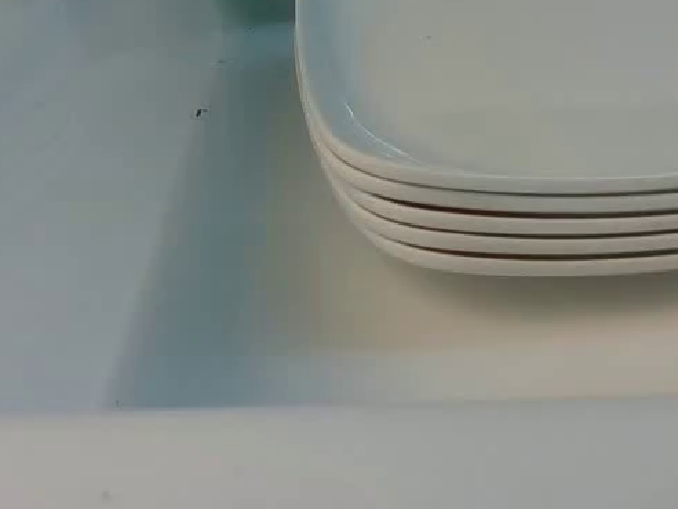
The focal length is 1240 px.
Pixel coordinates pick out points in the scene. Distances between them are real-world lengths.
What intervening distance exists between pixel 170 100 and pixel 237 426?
353 mm

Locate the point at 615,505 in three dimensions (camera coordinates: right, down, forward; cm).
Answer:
(3.2, 2.9, 14.4)

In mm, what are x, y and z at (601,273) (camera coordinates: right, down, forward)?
(79, 6, 375)

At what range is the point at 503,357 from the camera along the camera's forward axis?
14.91 inches

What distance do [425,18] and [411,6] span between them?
12 millimetres

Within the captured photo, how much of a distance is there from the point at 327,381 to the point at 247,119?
0.598 ft

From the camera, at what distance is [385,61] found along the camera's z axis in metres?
0.46

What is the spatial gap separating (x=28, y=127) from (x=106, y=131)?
0.06 metres

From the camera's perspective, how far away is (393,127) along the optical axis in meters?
0.42

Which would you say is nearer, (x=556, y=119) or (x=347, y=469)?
(x=347, y=469)

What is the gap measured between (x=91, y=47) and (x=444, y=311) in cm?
14.7

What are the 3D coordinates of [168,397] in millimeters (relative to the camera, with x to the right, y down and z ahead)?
(-52, 44, 378)

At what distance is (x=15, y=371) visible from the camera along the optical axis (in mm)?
324

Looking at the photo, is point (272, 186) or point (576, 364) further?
point (272, 186)

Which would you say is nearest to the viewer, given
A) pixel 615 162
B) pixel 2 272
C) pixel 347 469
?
pixel 347 469

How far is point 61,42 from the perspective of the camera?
1.274ft

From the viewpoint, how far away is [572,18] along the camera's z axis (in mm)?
484

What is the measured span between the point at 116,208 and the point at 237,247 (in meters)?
0.05

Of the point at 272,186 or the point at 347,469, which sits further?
the point at 272,186

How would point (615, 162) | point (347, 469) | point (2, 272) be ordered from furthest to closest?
point (615, 162) > point (2, 272) > point (347, 469)

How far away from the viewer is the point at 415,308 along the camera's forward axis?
40.4cm

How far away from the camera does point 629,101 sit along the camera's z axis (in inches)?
17.02

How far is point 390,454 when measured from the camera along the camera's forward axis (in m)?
0.15
